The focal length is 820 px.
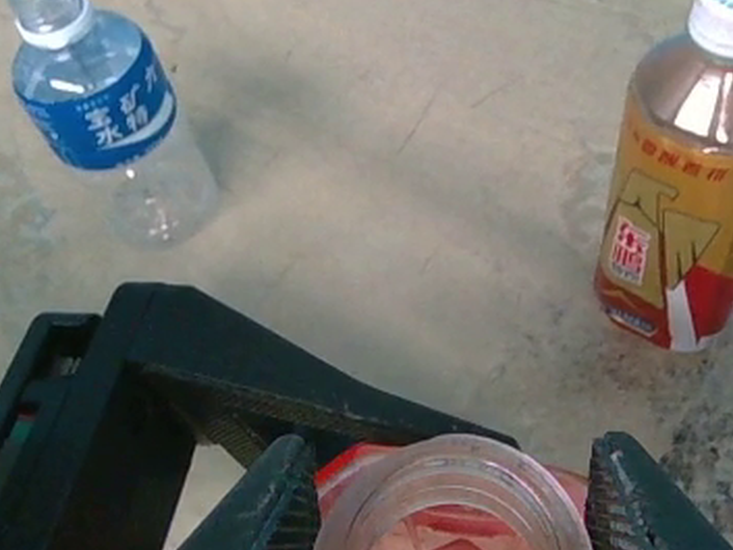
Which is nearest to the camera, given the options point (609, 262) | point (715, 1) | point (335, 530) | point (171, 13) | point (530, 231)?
point (335, 530)

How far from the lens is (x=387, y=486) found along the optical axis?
0.100 meters

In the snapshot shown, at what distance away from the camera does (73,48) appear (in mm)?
358

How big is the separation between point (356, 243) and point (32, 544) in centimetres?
30.4

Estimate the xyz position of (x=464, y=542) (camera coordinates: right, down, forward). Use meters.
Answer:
(0.013, 0.034, 0.107)

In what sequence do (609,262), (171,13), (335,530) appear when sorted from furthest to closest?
(171,13)
(609,262)
(335,530)

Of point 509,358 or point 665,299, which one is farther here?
point 509,358

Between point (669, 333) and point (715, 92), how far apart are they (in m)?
0.136

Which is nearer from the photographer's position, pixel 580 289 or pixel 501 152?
pixel 580 289

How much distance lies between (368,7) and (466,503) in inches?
19.41

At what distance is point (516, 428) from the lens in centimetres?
37.1

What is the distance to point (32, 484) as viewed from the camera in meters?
0.155

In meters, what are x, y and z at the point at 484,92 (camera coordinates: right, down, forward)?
(0.073, -0.112, 0.487)

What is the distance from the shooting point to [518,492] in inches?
3.85

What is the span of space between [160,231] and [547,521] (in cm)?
38.0

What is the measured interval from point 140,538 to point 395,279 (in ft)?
0.850

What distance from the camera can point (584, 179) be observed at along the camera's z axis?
1.442 ft

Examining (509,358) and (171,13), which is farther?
(171,13)

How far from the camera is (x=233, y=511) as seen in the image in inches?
3.04

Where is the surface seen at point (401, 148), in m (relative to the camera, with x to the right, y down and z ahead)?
(0.021, -0.074, 0.472)

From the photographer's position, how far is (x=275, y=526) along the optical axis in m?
0.076

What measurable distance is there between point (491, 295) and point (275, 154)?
16.1 cm

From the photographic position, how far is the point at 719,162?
0.885ft
